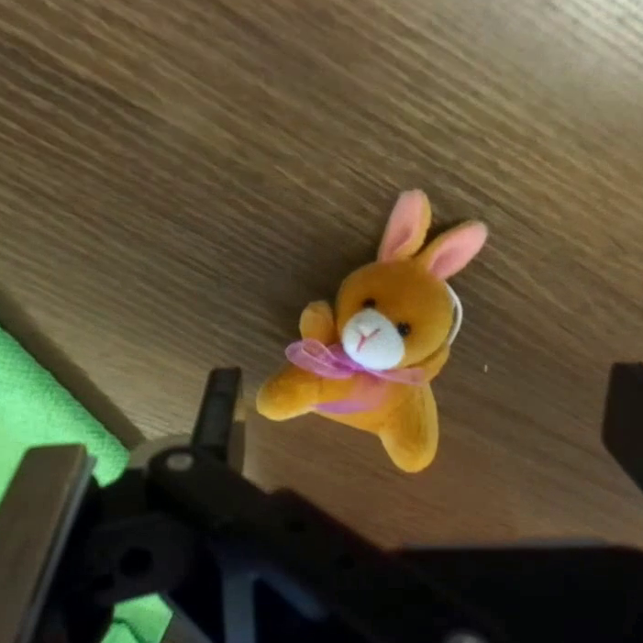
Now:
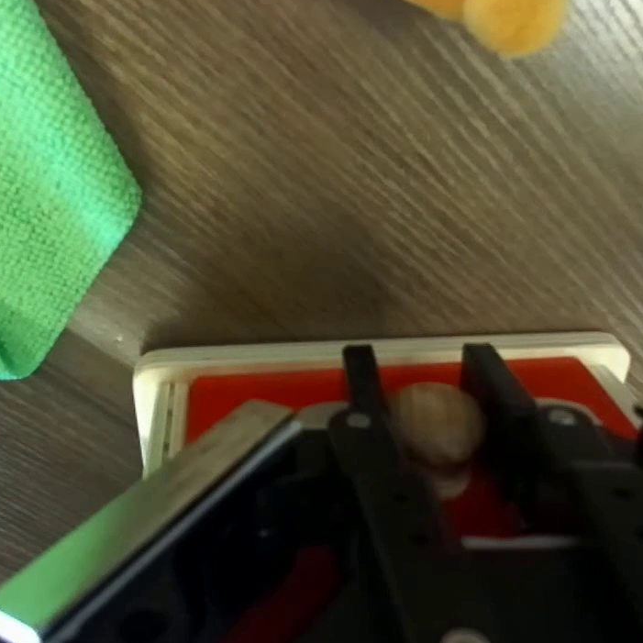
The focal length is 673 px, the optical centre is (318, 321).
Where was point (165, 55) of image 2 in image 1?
hidden
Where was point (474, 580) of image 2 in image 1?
on the gripper
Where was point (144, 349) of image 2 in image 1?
hidden
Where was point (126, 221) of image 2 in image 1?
hidden
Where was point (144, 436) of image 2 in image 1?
out of view
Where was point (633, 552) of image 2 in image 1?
on the gripper
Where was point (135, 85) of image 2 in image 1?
hidden
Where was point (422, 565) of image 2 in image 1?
on the gripper
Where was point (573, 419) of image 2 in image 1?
on the gripper
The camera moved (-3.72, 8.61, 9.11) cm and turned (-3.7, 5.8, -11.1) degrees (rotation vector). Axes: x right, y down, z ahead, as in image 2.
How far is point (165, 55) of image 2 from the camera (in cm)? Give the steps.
Match in image 1: hidden, so can't triangulate
Depth ≈ 16.1 cm
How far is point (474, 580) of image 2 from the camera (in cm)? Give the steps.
Match in image 1: it moves with the camera, so can't triangulate
Depth ≈ 7.8 cm
